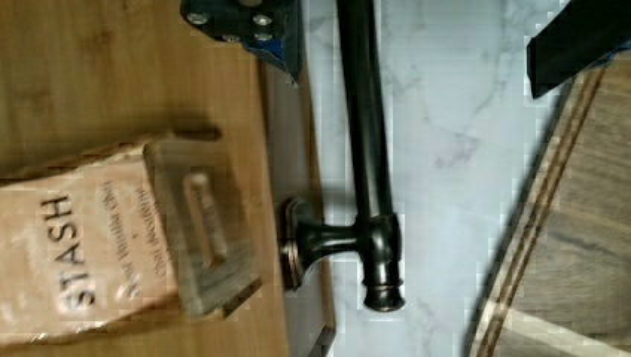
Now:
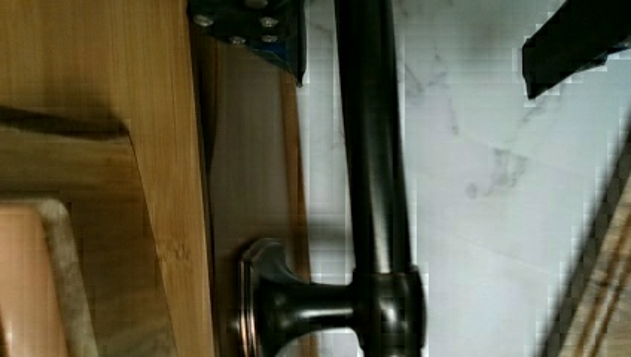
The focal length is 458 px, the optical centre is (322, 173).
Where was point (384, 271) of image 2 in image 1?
[375, 215]
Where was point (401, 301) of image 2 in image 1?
[385, 233]
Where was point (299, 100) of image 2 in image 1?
[313, 101]
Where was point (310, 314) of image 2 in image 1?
[330, 243]
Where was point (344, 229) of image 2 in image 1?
[345, 193]
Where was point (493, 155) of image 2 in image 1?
[454, 137]
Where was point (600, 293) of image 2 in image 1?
[525, 232]
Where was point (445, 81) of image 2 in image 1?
[420, 84]
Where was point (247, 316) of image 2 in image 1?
[292, 243]
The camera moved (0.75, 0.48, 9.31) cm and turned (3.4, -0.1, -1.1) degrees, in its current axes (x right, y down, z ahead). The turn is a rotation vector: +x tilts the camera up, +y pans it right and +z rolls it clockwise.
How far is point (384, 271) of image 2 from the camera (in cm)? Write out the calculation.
Same point in image 1: (375, 215)
Lens distortion: small
Corrected for the turn = (375, 215) rotated by (-3.4, 0.1, 1.1) degrees = (375, 244)
Shift in y = 244 − 271 = -27 px
Pixels from centre = 244 − 173 = 71 px
Depth = (focal length × move down − pixels from centre × move ahead) ÷ shift = (458 × 0.48 − 71 × 9.31) ÷ (-27) = (219.84 − 661.01) ÷ (-27) = -441.17 ÷ (-27) = 16.3 cm
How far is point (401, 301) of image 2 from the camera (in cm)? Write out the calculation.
Same point in image 1: (385, 233)
Lens distortion: small
Corrected for the turn = (385, 233) rotated by (-3.4, 0.1, 1.1) degrees = (385, 262)
Shift in y = 262 − 301 = -39 px
Pixels from centre = 262 − 173 = 89 px
Depth = (focal length × move down − pixels from centre × move ahead) ÷ shift = (458 × 0.48 − 89 × 9.31) ÷ (-39) = (219.84 − 828.59) ÷ (-39) = -608.75 ÷ (-39) = 15.6 cm
